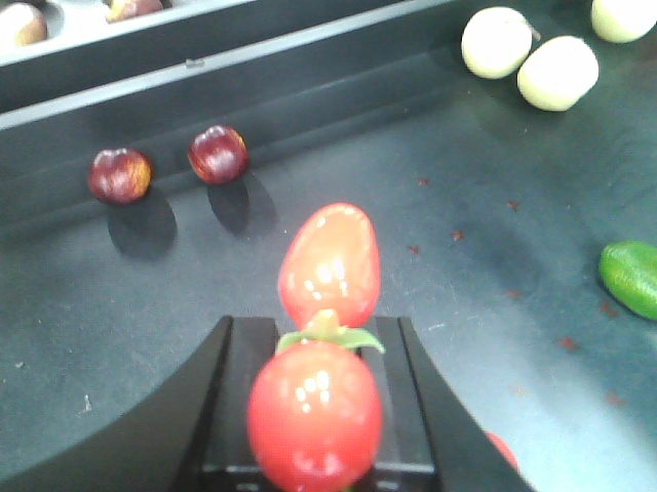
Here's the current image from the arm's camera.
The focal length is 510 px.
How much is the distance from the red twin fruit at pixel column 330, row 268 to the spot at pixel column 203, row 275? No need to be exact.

Roughly 40 cm

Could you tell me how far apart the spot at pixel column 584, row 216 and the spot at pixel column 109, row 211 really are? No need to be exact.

Roughly 50 cm

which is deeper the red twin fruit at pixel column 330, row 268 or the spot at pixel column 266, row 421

The red twin fruit at pixel column 330, row 268

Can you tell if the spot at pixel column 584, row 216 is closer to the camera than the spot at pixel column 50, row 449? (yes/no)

No

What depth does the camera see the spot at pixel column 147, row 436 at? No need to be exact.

Roughly 7 cm

